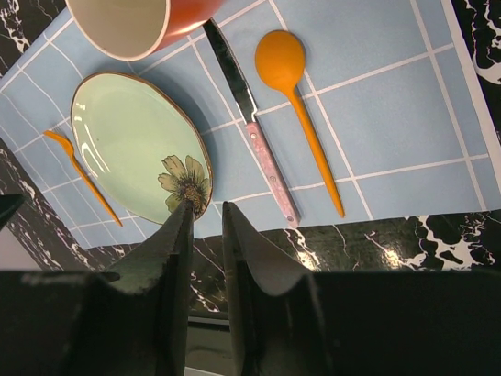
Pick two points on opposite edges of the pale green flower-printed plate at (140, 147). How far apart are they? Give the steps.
Physical size ≈ 19.7 cm
Opposite edges: (79, 87), (203, 211)
Size in pixels = sqrt((203 - 79)^2 + (211 - 87)^2) = 175 px
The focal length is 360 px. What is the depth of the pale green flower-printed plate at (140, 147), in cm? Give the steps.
Distance = focal length * physical size / size in pixels = 360 * 19.7 / 175 = 40.5 cm
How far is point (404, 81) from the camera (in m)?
0.247
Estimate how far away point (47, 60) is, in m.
0.436
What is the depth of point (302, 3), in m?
0.255
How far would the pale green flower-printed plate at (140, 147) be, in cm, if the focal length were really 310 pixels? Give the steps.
Distance = focal length * physical size / size in pixels = 310 * 19.7 / 175 = 34.9 cm
